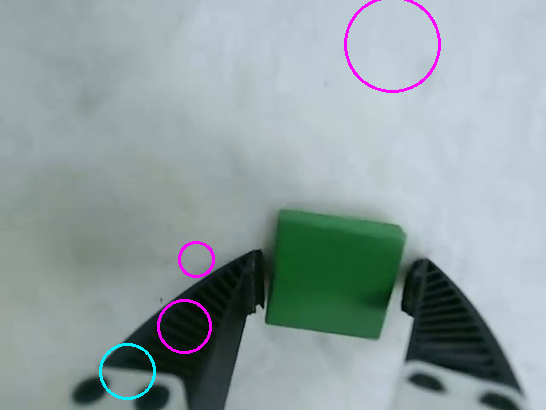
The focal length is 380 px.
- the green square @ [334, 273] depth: 11.4 cm
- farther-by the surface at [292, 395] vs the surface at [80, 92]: 3.3 cm
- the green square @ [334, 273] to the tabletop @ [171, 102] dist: 6.8 cm
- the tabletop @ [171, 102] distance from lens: 10.7 cm
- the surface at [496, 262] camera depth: 12.0 cm
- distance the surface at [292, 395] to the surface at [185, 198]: 8.1 cm
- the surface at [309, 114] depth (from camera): 10.5 cm
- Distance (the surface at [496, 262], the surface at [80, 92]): 13.2 cm
